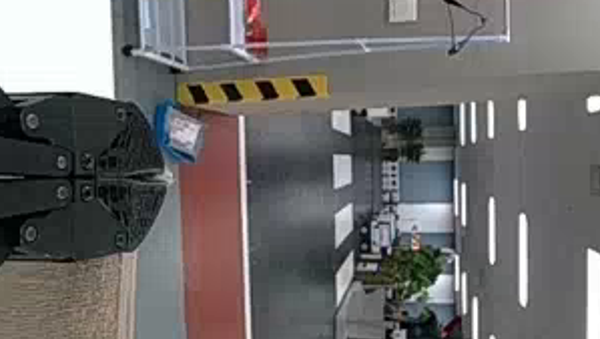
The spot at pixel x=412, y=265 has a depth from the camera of 921 cm.
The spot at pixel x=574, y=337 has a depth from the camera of 405 cm.
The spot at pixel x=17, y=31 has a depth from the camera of 46 cm.
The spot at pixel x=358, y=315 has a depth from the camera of 825 cm.
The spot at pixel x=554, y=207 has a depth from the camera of 465 cm.
